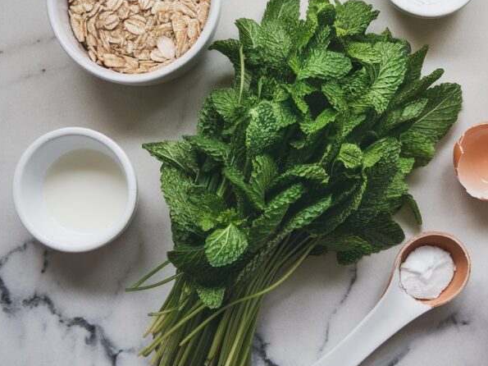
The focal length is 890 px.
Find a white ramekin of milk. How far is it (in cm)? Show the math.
Location: (75, 189)
Edge pixels: (31, 144), (117, 235)
Size in the image = √((117 − 31)² + (235 − 144)²) = 125 px
Actual size ≈ 7.8 cm
Depth = focal length × actual size / size in the image = 890 × 7.8 / 125 = 55.5 cm
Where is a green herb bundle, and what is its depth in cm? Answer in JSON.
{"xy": [290, 167], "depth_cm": 50.4}
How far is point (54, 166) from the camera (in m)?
0.550
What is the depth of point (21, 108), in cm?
57.7
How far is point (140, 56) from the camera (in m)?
0.541
